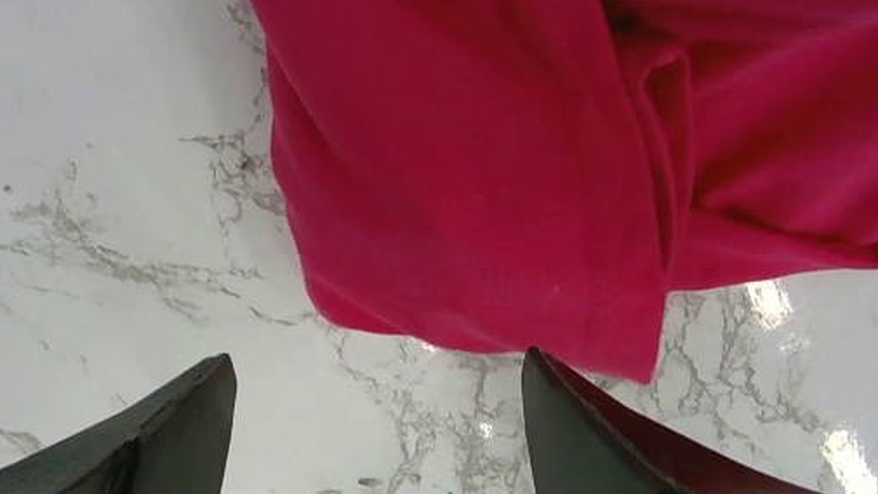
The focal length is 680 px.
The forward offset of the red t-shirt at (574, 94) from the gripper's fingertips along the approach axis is 3in.
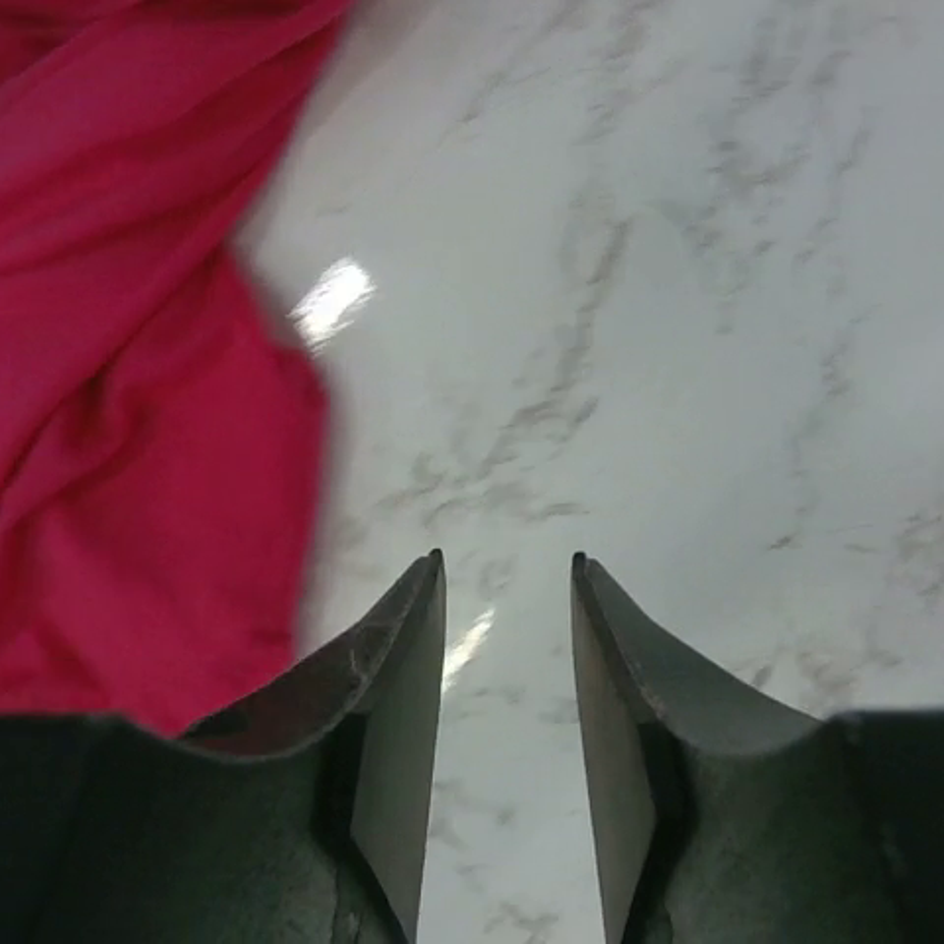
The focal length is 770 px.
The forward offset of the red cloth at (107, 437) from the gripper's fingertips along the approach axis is 5in.
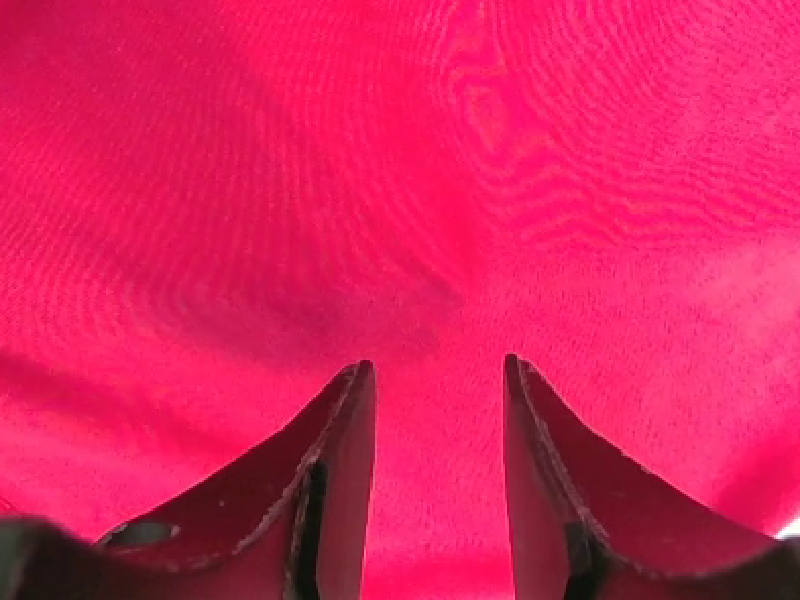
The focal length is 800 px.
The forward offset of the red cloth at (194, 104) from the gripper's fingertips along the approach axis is 1in.
